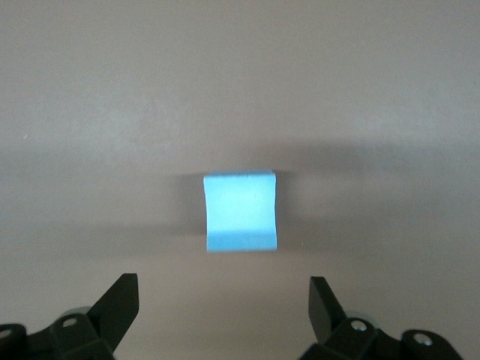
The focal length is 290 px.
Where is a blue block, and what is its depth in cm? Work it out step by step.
Location: (238, 198)
Edge pixels: (239, 173), (240, 251)
Apparent span = √((240 - 239)² + (251 - 173)²) = 78 px
Actual span ≈ 6.3 cm
Depth = focal length × actual span / apparent span = 290 × 6.3 / 78 = 23.4 cm
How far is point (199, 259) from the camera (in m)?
0.296
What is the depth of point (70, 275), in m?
0.298
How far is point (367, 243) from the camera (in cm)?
29.4
